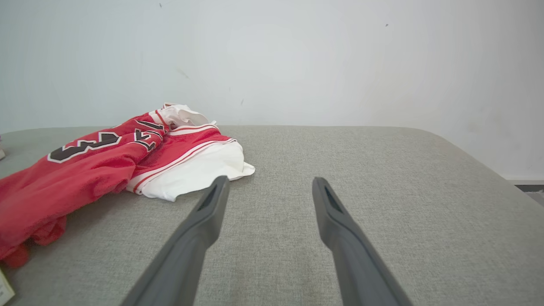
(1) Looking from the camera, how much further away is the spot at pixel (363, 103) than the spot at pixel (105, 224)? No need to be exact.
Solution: 41 centimeters
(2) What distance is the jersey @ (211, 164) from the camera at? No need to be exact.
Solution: 25 centimeters
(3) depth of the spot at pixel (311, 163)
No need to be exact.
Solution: 29 centimeters
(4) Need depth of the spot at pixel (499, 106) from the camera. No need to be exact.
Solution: 61 centimeters
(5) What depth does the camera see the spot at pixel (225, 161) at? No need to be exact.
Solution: 25 centimeters
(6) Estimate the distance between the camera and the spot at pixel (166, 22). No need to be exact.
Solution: 51 centimeters
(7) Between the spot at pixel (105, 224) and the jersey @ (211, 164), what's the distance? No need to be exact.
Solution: 12 centimeters
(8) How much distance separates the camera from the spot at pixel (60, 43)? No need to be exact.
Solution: 54 centimeters
